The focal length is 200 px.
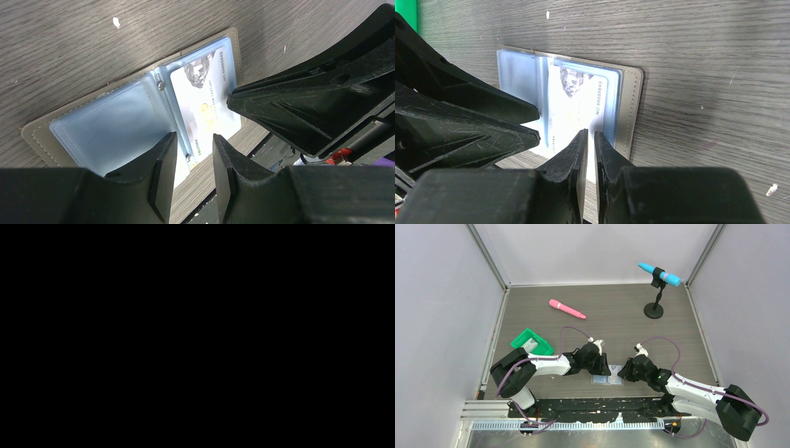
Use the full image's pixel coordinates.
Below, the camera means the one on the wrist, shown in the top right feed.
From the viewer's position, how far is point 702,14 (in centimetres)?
10.3

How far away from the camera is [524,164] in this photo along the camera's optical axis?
24.5 centimetres

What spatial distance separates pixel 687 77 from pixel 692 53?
0.01 meters

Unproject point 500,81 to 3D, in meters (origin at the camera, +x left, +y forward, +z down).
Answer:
(0.097, 0.210, -0.033)

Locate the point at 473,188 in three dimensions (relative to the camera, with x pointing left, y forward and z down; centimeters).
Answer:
(1.9, 3.2, 1.2)

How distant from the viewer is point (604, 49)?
14.1cm

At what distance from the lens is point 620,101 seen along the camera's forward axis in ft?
0.46

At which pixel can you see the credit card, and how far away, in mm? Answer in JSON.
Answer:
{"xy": [578, 100], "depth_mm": 153}

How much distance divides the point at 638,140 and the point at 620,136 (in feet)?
0.04

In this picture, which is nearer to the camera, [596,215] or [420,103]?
[420,103]

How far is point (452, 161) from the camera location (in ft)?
0.46

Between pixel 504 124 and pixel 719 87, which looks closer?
pixel 719 87

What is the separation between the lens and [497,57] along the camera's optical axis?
206mm

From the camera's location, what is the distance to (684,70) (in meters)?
0.11

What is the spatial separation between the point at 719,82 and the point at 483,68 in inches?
9.77

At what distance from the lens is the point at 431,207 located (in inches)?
1.19

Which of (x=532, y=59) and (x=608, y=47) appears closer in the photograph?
(x=608, y=47)

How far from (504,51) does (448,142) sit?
0.10m
